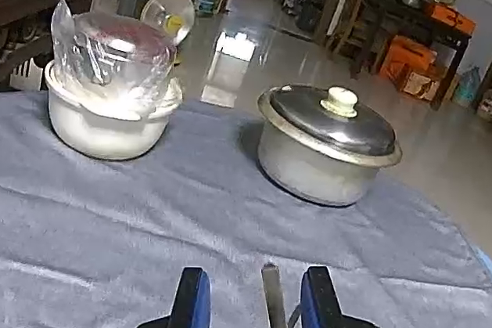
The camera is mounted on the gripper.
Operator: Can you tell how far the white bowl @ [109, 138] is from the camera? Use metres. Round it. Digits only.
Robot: 0.56
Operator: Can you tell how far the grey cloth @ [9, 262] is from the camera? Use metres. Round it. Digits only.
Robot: 0.39
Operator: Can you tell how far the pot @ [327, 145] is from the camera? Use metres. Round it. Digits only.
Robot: 0.61
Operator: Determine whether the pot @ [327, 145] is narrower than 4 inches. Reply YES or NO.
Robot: NO.
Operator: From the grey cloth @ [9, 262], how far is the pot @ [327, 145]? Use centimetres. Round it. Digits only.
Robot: 40
